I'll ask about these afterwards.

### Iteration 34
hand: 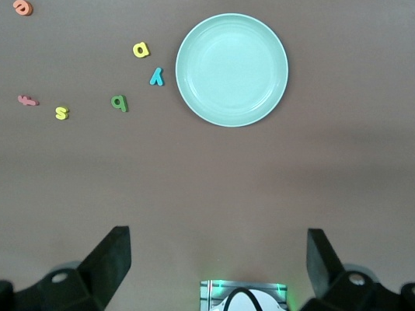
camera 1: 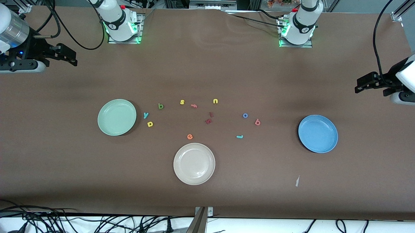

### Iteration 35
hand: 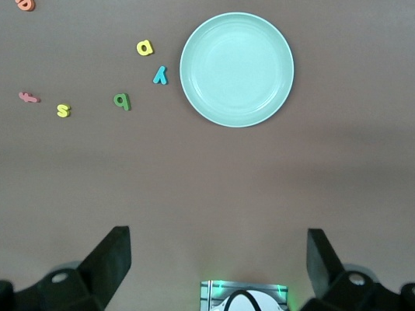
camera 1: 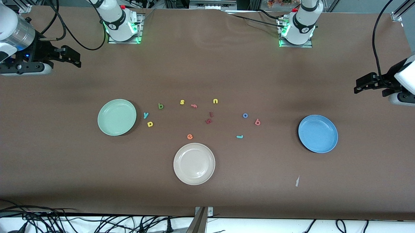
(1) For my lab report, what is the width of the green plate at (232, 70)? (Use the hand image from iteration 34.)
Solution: About 7.9 inches
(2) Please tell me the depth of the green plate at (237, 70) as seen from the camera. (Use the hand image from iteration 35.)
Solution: About 21.4 inches
